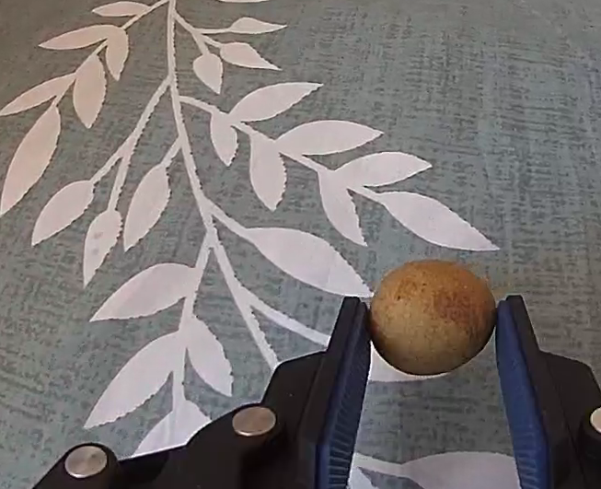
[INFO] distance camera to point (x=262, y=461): 82 mm
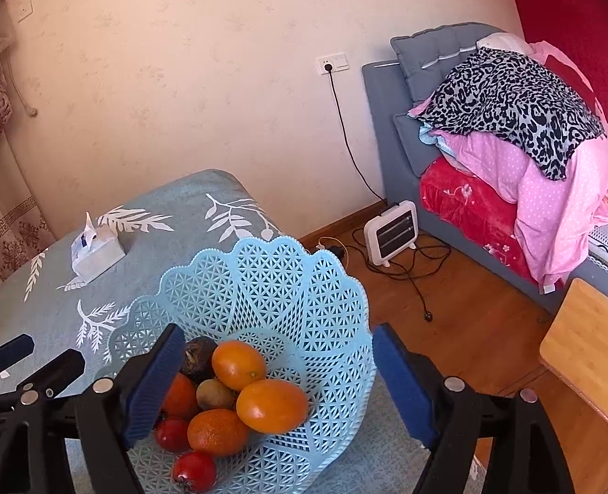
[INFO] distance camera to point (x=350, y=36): 1157 mm
